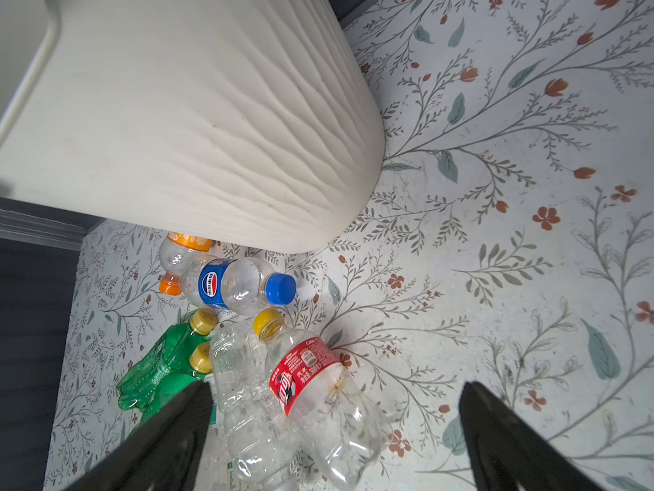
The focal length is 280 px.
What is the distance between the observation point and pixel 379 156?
282mm

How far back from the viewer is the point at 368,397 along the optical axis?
25.3cm

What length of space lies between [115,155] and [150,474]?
12.5cm

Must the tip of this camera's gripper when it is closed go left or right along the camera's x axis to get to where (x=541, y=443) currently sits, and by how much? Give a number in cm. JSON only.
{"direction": "right", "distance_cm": 5.0}

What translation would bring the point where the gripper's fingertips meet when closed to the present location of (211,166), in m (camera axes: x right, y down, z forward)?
(-0.068, -0.091, 0.064)

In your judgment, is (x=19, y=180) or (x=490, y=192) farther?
(x=490, y=192)

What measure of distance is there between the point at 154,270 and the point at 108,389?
0.687 feet

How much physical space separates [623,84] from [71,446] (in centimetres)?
89.1

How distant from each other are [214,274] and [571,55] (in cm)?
38.7

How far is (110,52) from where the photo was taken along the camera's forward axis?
0.338 ft

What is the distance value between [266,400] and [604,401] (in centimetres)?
25.6

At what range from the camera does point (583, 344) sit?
18.1 cm

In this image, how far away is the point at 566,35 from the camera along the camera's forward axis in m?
0.221

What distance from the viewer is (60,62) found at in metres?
0.098

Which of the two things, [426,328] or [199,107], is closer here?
[199,107]

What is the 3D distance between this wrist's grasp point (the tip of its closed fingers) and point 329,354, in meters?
0.159

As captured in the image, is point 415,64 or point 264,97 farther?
point 415,64

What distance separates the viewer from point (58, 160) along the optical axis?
0.124 m

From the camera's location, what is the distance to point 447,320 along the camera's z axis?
9.03 inches

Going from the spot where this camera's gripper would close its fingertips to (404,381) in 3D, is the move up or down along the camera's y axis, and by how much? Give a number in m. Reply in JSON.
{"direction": "down", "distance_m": 0.061}

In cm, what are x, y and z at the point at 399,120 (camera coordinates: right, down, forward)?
(7.9, -12.7, 29.3)

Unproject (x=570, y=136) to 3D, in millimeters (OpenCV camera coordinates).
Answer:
(190, -80, 206)

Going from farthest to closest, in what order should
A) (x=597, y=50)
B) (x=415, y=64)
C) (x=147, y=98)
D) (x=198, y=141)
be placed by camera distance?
(x=415, y=64), (x=597, y=50), (x=198, y=141), (x=147, y=98)

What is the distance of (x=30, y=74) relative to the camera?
9.6cm

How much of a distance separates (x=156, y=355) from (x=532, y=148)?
1.556 ft

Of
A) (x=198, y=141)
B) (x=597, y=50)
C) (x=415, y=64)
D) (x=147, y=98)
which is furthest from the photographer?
(x=415, y=64)

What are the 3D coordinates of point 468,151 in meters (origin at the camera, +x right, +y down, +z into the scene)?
(0.130, -0.081, 0.247)
